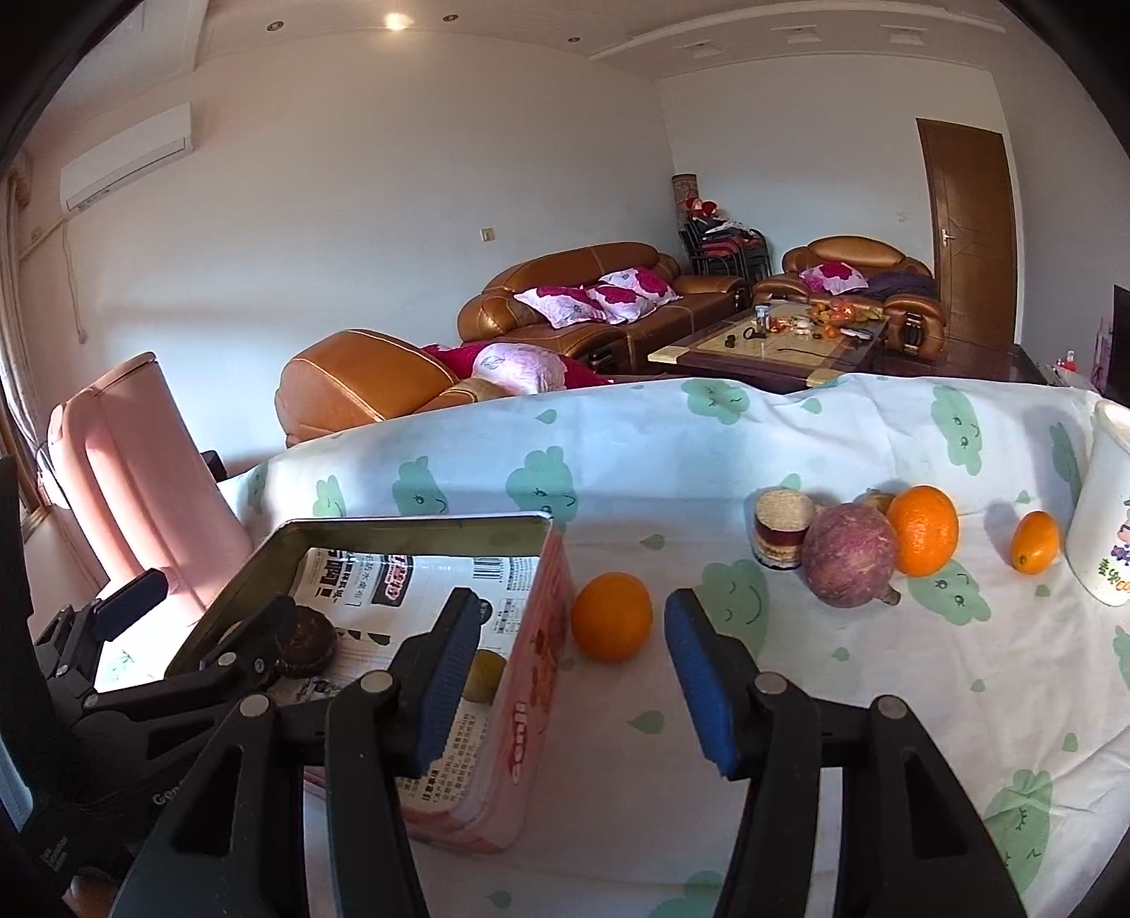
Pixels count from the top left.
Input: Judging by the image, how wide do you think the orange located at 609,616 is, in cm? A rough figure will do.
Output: 3 centimetres
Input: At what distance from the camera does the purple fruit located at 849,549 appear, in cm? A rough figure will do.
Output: 15 centimetres
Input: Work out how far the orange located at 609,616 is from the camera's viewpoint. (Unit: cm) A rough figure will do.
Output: 17 centimetres
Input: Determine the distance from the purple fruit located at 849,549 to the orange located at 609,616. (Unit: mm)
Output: 106 millimetres
